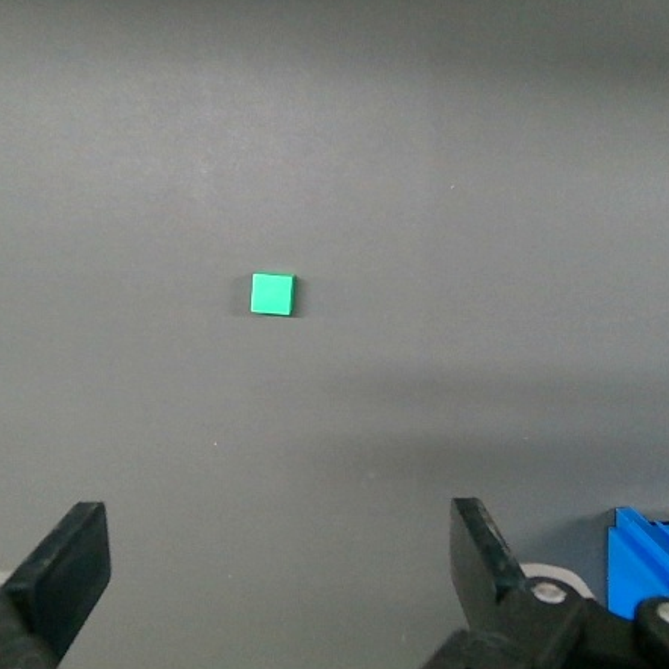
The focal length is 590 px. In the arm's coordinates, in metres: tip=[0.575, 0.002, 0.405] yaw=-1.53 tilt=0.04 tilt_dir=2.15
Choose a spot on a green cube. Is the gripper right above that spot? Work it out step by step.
Green cube: pixel (271, 298)
Going straight down, the gripper lands at: (322, 335)
Gap right in the image ≈ -0.045 m
Gap up in the image ≈ 0.039 m
Image right, in the arm's axes = (cos(yaw), sin(yaw)) = (cos(-1.53), sin(-1.53)) = (0.041, -0.999)
Image up, in the arm's axes = (-sin(yaw), cos(yaw)) = (0.999, 0.041)
Move = gap right · image right + gap up · image up = -0.045 · (0.041, -0.999) + 0.039 · (0.999, 0.041) = (0.037, 0.047) m
Target = tip + move = (0.575, 0.002) + (0.037, 0.047) = (0.612, 0.049) m
Length of the move = √(0.037² + 0.047²) = 0.060 m
Lined up (within 0.02 m)? 0.060 ≥ 0.02, so no
